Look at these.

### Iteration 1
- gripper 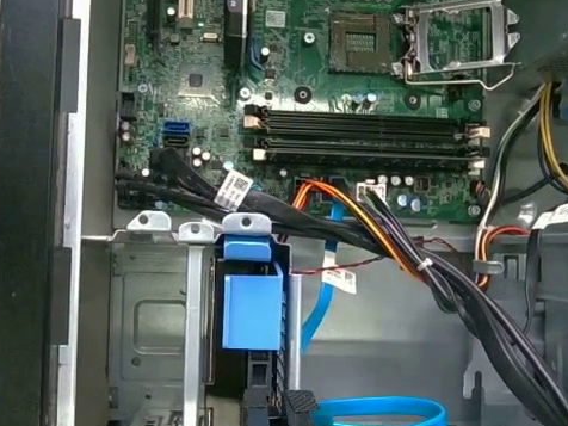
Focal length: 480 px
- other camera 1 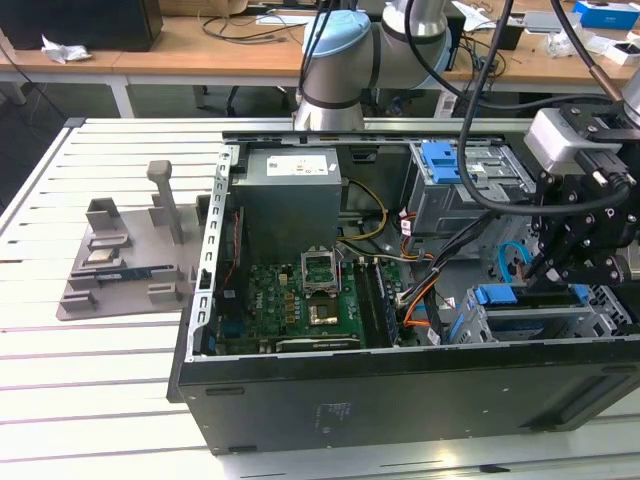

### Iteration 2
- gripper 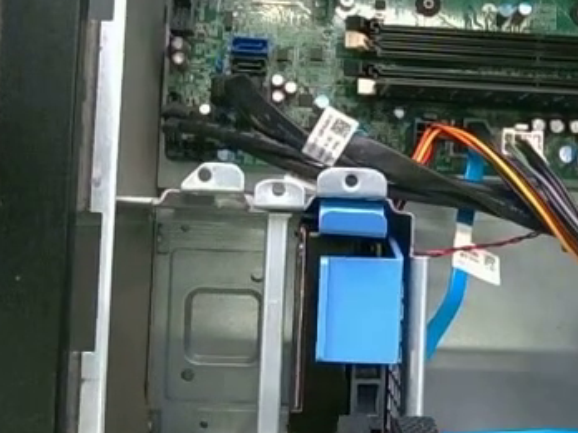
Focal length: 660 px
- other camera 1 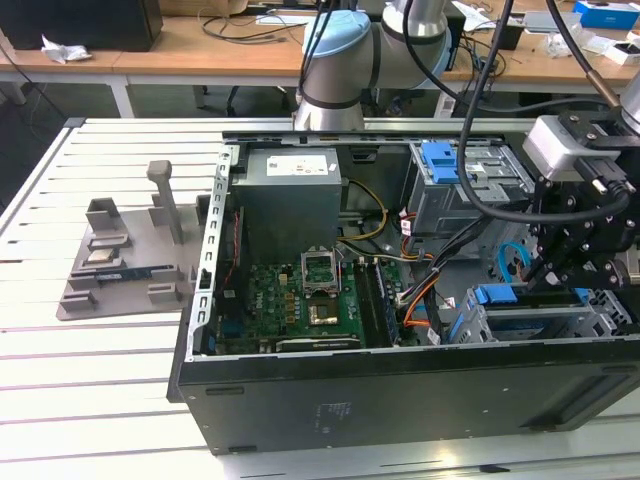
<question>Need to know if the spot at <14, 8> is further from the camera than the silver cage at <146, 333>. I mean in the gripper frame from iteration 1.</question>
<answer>no</answer>
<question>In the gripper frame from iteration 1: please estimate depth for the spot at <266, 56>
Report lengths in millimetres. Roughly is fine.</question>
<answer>Maybe 309 millimetres.</answer>
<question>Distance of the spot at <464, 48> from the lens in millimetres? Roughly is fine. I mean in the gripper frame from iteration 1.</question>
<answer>335 millimetres from the camera.</answer>
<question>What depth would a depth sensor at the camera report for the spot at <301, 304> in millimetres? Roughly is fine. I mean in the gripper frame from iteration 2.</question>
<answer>Depth: 169 millimetres.</answer>
